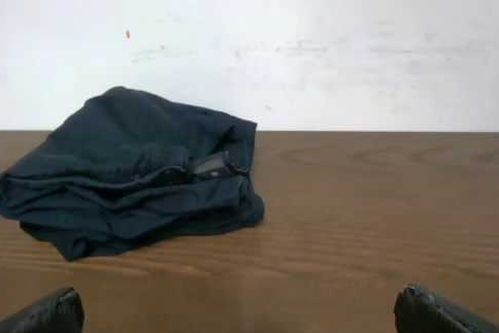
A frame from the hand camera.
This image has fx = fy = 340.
claw tip to the wrinkled cloth seen at (131, 180) distance (millimetres) = 248
